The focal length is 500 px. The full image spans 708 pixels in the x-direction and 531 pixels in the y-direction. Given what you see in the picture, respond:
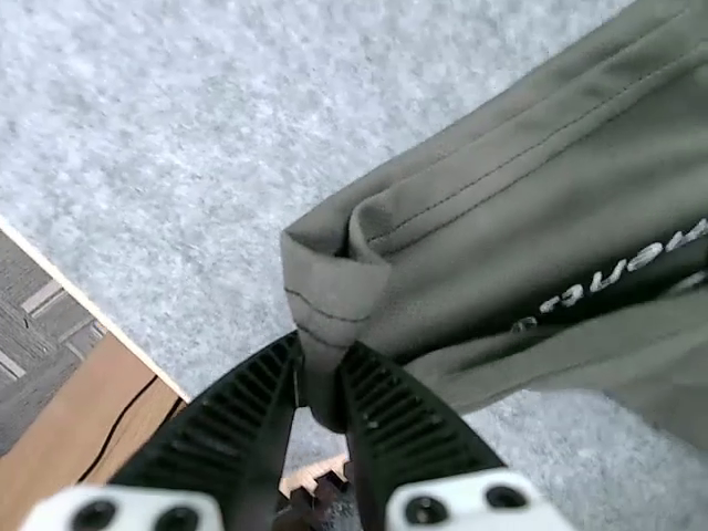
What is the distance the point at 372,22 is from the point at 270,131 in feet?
0.149

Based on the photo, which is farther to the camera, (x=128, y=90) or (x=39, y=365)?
(x=39, y=365)

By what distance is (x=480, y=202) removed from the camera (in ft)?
0.511

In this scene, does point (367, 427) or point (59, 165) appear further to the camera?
point (59, 165)

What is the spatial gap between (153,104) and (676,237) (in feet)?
0.571

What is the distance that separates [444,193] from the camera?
0.154m

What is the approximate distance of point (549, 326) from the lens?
0.174 meters

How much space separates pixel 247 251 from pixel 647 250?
135 millimetres

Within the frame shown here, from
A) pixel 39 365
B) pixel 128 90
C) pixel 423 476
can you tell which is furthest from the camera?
pixel 39 365

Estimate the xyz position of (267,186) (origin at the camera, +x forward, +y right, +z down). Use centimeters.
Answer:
(17.2, -2.6, -2.5)

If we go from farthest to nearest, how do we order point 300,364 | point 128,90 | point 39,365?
point 39,365 > point 128,90 > point 300,364

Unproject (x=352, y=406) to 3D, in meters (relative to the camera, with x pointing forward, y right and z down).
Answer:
(0.102, 0.002, 0.030)

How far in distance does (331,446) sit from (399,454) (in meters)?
0.140

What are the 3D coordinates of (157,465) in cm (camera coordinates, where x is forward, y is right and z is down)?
(8.3, -3.0, 3.4)

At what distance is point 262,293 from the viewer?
0.189 m

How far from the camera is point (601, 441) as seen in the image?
0.728ft

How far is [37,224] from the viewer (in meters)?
0.178

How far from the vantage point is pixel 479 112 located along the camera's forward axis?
15.6 cm

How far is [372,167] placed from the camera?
169 millimetres

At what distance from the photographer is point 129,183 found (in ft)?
0.564

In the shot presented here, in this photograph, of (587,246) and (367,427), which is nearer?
(367,427)

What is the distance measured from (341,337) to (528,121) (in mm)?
89

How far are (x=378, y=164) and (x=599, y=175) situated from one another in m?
0.068
